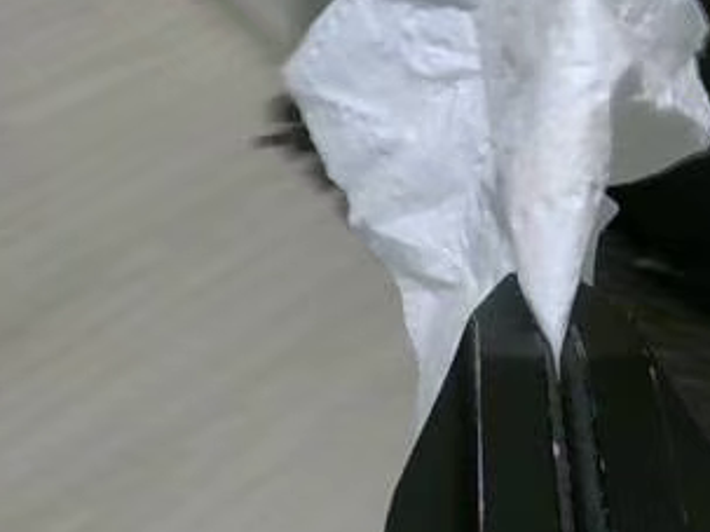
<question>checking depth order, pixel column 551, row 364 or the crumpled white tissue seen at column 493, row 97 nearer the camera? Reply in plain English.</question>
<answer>Pixel column 551, row 364 is the nearer one.</answer>
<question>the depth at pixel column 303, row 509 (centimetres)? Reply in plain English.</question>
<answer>About 89.2 cm.</answer>
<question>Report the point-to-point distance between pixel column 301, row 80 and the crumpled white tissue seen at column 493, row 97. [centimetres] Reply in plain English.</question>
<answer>I get 4.5 cm.</answer>
